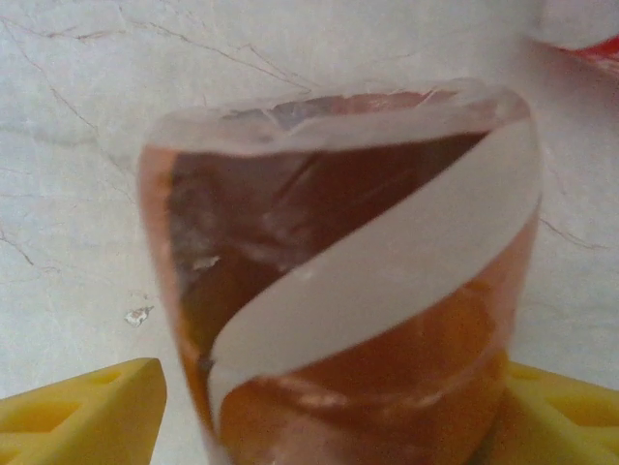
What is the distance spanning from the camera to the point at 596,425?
0.068 meters

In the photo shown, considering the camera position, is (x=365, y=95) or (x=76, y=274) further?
(x=76, y=274)

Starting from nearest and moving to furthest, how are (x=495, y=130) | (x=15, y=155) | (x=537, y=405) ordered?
(x=537, y=405) → (x=495, y=130) → (x=15, y=155)

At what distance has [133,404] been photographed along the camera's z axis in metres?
0.078

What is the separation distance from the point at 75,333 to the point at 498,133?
138 mm

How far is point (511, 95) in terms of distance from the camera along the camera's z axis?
0.086 meters

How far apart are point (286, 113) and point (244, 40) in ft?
0.068

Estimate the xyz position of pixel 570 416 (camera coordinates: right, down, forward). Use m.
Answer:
(0.049, 0.034, 0.070)

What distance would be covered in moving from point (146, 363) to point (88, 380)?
1.2cm

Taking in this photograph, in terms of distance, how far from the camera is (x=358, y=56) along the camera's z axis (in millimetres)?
89

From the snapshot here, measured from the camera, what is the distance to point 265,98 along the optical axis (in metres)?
0.095

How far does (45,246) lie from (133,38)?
0.069 metres

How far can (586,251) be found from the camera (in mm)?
94

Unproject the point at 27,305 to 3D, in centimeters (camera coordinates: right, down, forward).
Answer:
(-9.2, 2.4, 12.5)

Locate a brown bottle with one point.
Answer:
(339, 291)

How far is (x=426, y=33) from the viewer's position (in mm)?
86

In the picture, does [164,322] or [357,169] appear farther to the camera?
[164,322]

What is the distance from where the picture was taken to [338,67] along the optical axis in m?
0.090
